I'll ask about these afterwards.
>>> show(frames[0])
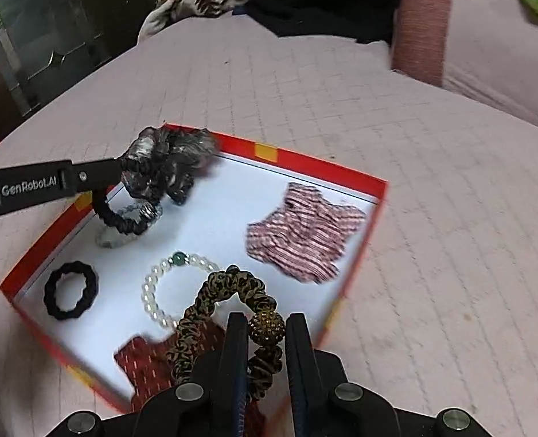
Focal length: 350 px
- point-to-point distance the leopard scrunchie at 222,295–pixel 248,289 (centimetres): 1.7
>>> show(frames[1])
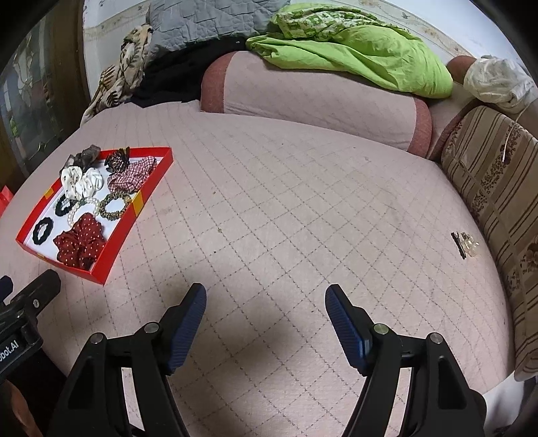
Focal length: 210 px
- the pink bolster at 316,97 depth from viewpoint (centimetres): 50.0
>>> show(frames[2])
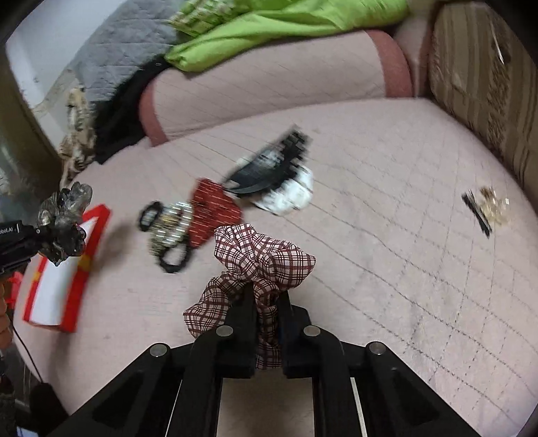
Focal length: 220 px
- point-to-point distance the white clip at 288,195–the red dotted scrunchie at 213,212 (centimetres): 9.2
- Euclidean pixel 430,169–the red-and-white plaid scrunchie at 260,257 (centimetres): 27.6
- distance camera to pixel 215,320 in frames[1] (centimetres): 18.2
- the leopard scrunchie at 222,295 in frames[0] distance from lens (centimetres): 14.5
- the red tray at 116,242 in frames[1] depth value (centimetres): 20.5
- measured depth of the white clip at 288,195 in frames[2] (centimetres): 24.6
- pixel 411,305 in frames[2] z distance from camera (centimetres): 14.0
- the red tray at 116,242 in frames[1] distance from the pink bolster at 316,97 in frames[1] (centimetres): 60.1
